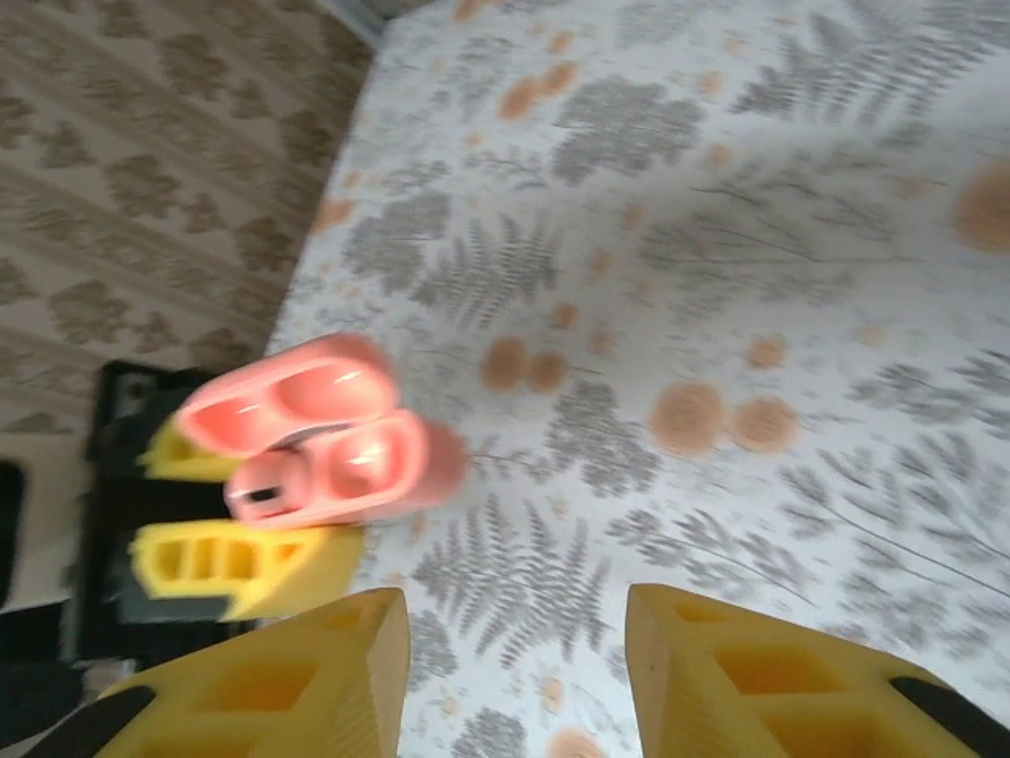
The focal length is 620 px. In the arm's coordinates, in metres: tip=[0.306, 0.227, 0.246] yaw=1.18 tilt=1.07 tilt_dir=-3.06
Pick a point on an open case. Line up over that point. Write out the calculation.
Open case: at (316, 458)
Going straight down, the gripper lands at: (871, 645)
Error right in the image ≈ -0.064 m
Error up in the image ≈ 0.040 m
Image right, in the arm's axes = (cos(yaw), sin(yaw)) = (cos(1.18), sin(1.18)) = (0.381, 0.925)
Image up, in the arm's axes = (-sin(yaw), cos(yaw)) = (-0.925, 0.381)
Move = error right × image right + error up × image up = -0.064 × (0.381, 0.925) + 0.040 × (-0.925, 0.381) = (-0.061, -0.044) m
Target = tip + move = (0.306, 0.227) + (-0.061, -0.044) = (0.245, 0.183) m
Length of the move = √((-0.061)² + (-0.044)²) = 0.075 m
Lined up before moving (within 0.02 m)? 0.075 ≥ 0.02, so no
